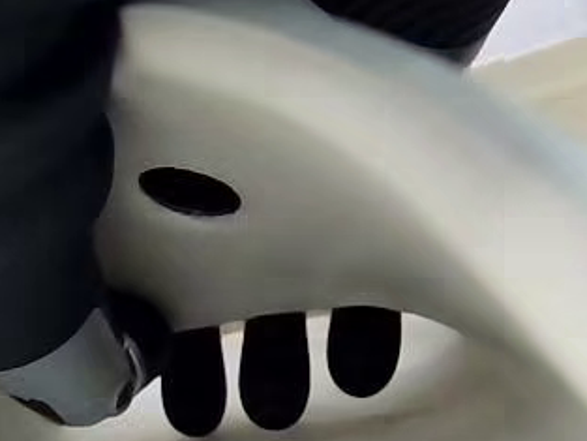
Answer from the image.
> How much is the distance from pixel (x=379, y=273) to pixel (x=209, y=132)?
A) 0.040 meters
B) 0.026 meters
A)
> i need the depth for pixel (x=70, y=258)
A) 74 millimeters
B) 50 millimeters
A)
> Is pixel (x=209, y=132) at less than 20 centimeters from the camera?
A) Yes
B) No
A)
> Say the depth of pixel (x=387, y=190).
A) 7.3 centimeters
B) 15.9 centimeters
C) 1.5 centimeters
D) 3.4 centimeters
A)
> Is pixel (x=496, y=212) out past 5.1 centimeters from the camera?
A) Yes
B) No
A)
